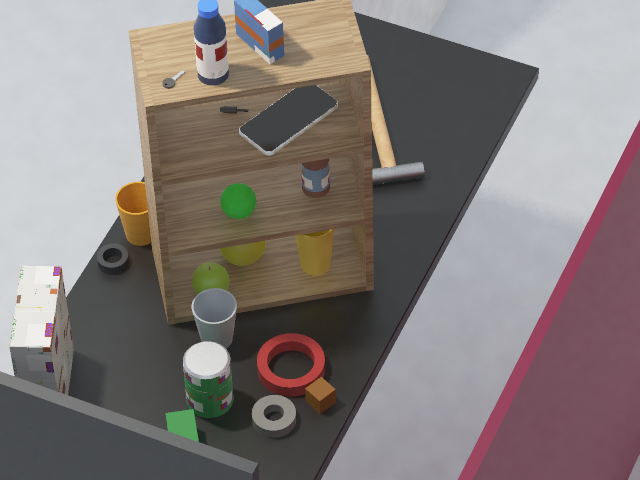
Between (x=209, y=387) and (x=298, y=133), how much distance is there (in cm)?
41.8

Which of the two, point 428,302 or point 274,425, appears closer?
point 274,425

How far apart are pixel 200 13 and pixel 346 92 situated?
393 millimetres

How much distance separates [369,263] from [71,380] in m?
0.513

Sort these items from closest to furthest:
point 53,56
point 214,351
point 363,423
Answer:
point 214,351 < point 363,423 < point 53,56

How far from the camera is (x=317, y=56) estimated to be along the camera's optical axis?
4.252 meters

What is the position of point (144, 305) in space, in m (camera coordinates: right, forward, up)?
(-0.286, 4.623, -0.107)

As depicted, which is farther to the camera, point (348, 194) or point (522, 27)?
point (522, 27)

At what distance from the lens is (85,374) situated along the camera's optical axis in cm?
453.5

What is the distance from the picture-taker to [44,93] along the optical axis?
240.11 inches

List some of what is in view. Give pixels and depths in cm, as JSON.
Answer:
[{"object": "phone", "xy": [288, 118], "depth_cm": 439.1}, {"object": "ball", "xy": [238, 201], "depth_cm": 445.5}]

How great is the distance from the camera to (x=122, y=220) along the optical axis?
4.663m

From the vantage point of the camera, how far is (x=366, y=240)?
14.869 feet

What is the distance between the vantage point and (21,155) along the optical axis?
5.986 metres

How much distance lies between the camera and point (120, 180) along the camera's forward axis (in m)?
5.935

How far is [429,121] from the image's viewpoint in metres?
4.866

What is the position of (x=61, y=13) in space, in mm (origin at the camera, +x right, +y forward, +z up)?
(-569, 6251, 498)

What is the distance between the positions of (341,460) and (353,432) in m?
0.070
